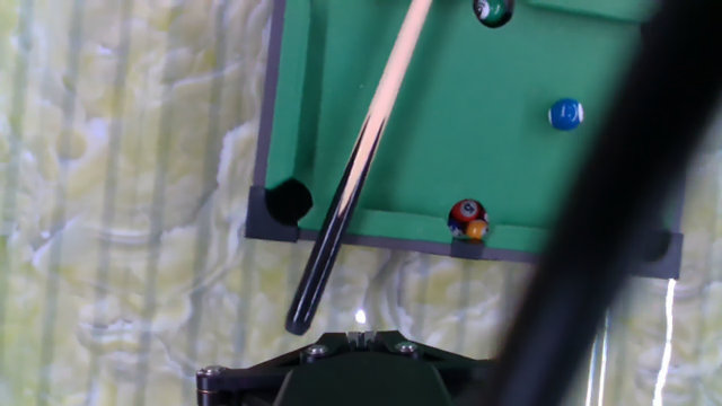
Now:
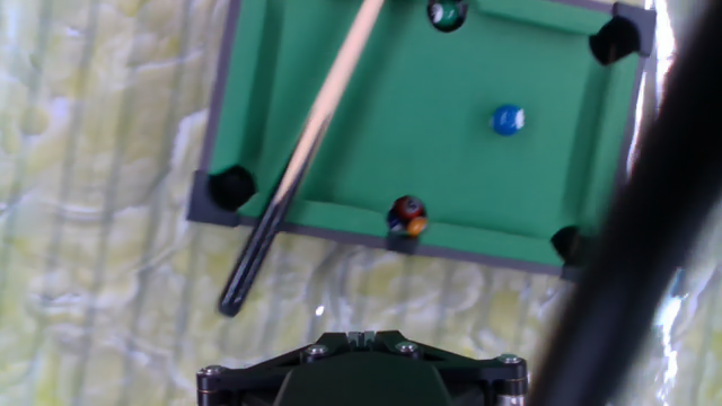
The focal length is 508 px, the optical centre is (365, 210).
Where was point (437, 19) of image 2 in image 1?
[484, 15]
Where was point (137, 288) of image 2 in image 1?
[191, 310]
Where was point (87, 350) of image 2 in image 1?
[144, 377]
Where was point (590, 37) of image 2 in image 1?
[641, 25]
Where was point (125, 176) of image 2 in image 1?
[171, 196]
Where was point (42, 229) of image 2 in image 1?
[88, 256]
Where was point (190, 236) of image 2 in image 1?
[241, 253]
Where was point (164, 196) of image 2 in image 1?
[213, 214]
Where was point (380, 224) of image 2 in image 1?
[444, 230]
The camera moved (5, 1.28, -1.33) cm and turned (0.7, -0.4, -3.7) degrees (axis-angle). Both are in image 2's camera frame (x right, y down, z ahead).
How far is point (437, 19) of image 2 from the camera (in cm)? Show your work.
Same point in image 1: (484, 15)
Lens distortion: small
Corrected for the turn = (484, 15) rotated by (-0.7, 0.4, 3.7) degrees = (499, 30)
Parallax in x = 499 − 437 = 62 px
Pixels from centre = 499 − 365 = 134 px
Depth = (focal length × move right − pixels from centre × move ahead) ÷ parallax = (508 × 5 − 134 × (-1.33)) ÷ 62 = (2540 − (-178.22)) ÷ 62 = 2718.22 ÷ 62 = 43.8 cm
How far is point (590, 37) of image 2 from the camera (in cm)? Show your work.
Same point in image 1: (641, 25)
Lens distortion: small
Corrected for the turn = (641, 25) rotated by (-0.7, 0.4, 3.7) degrees = (656, 50)
Parallax in x = 656 − 590 = 66 px
Pixels from centre = 656 − 365 = 291 px
Depth = (focal length × move right − pixels from centre × move ahead) ÷ parallax = (508 × 5 − 291 × (-1.33)) ÷ 66 = (2540 − (-387.03)) ÷ 66 = 2927.03 ÷ 66 = 44.3 cm
